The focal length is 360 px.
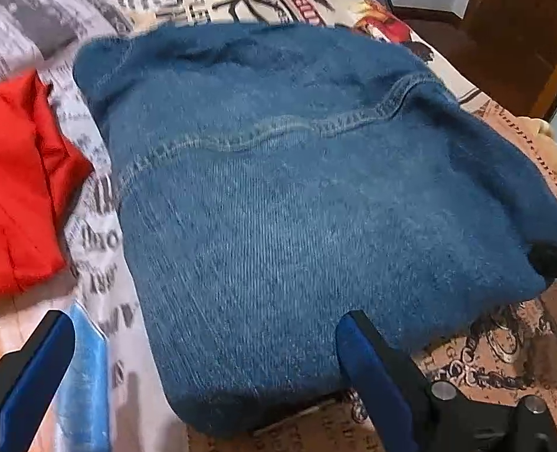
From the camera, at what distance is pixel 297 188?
0.17 m

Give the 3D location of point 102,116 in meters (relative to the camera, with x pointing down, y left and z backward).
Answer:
(-0.081, 0.127, -0.233)

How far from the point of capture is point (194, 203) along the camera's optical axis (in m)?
0.16

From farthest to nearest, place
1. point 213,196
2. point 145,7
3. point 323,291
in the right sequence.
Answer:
1. point 145,7
2. point 213,196
3. point 323,291

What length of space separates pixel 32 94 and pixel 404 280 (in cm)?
30.6

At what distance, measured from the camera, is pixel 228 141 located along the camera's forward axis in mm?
186

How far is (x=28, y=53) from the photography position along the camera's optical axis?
0.31m

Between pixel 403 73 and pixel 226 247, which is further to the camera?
pixel 403 73

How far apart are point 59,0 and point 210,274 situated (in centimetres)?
46.3

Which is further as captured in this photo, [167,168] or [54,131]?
[54,131]

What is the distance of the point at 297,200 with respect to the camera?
165mm

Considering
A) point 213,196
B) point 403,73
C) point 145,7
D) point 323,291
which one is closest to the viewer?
point 323,291

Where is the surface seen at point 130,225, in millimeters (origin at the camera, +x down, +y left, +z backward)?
(0, 73, -168)

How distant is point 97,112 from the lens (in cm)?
23.5

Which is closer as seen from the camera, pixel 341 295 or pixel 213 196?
pixel 341 295

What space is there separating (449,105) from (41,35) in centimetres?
44.1

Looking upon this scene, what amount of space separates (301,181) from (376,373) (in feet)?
0.35

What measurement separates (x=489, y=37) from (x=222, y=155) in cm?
214.7

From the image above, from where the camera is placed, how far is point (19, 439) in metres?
0.05

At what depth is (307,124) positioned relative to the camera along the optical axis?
0.20 m

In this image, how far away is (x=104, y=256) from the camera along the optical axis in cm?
23.0

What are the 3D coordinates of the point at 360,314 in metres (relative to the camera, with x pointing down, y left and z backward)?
(0.027, -0.026, -0.107)

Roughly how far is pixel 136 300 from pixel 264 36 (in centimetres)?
20.9
